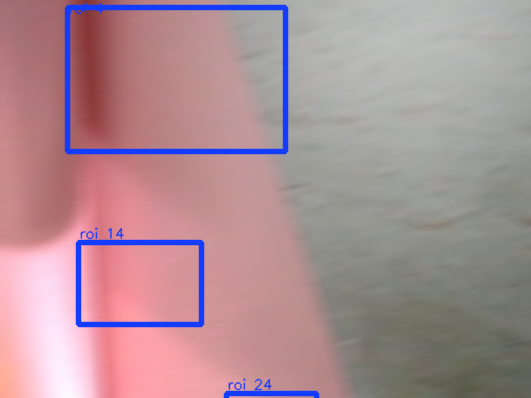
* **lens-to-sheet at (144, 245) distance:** 126 mm
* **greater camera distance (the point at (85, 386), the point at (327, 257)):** the point at (85, 386)
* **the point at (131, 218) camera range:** 127 mm
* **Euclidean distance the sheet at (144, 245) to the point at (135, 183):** 13 mm
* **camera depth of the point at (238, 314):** 115 mm
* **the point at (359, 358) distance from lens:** 100 mm
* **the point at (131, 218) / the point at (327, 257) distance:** 47 mm
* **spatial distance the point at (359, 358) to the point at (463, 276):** 24 mm
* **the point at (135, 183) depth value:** 124 mm
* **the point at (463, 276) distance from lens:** 86 mm
